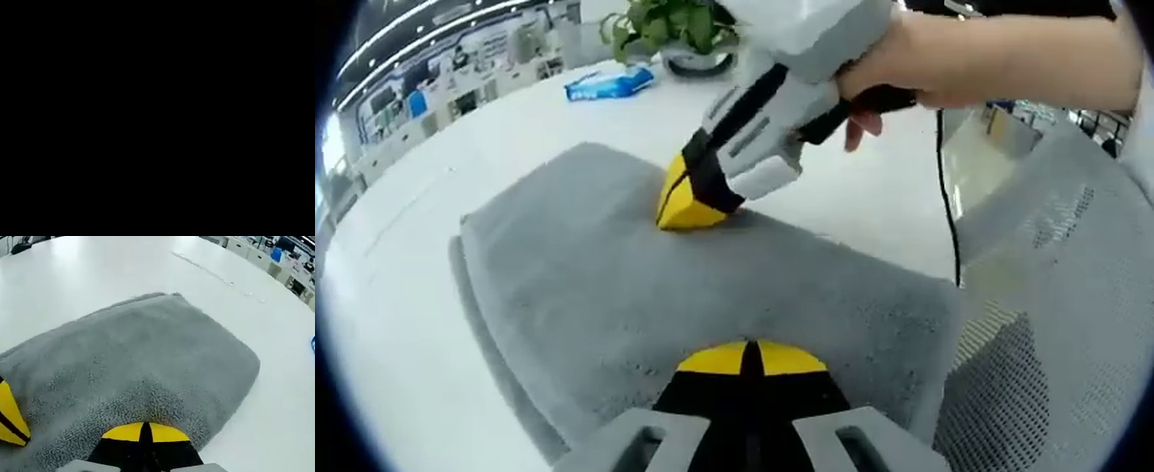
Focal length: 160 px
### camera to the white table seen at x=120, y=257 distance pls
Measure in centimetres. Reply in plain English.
I'd estimate 35.2 centimetres.

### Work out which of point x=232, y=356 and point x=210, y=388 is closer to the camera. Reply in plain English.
Point x=210, y=388, by the look of it.

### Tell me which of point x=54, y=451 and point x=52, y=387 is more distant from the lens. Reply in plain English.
Point x=52, y=387 is deeper.

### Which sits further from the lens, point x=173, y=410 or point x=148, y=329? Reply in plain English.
That would be point x=148, y=329.

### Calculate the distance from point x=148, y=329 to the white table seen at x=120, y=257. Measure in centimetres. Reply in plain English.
That's roughly 28.8 centimetres.

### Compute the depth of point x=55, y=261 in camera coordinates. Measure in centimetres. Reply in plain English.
It's 30.3 centimetres away.

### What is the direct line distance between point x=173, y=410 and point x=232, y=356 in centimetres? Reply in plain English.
9.6 centimetres or so.

